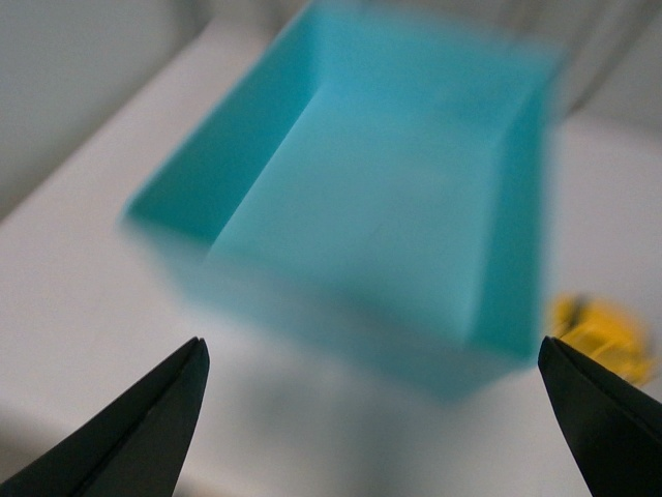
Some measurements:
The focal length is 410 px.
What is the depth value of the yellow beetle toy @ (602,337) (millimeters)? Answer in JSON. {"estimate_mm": 286}
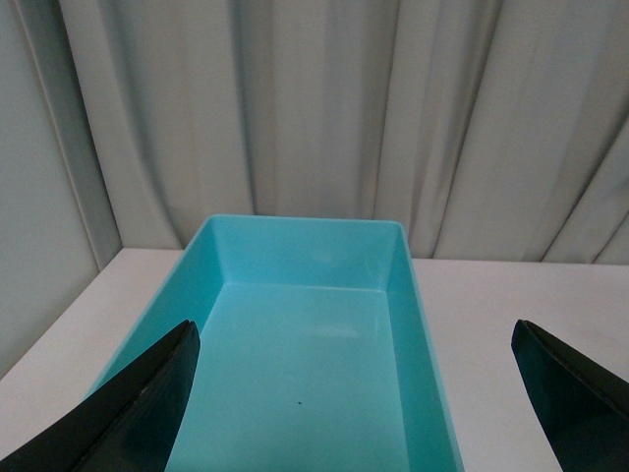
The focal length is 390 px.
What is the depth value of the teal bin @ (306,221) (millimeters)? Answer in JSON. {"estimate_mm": 475}
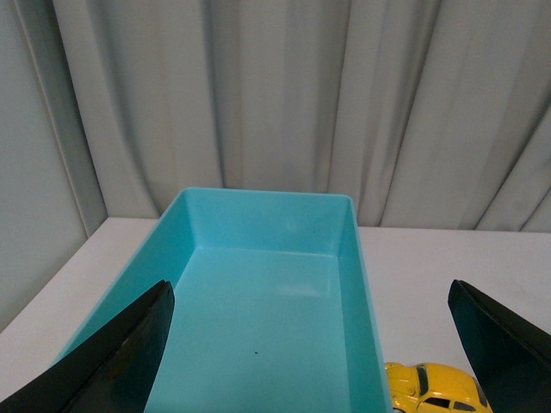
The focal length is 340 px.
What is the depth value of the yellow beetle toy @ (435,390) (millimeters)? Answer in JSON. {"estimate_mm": 297}
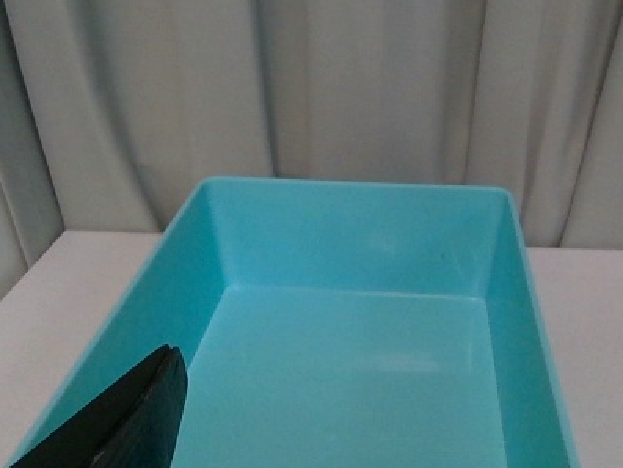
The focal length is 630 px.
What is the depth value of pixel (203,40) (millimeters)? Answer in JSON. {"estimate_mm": 479}
